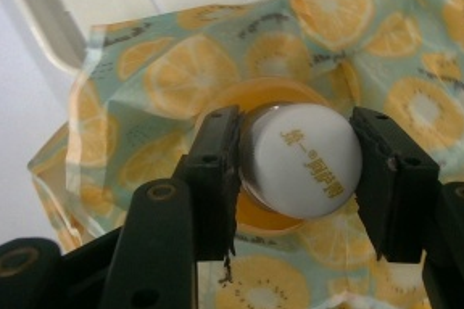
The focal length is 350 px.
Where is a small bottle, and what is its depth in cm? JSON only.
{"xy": [303, 161], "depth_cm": 9.0}
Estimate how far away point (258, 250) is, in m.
0.178
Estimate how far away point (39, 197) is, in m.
0.218
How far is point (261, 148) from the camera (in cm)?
9.0
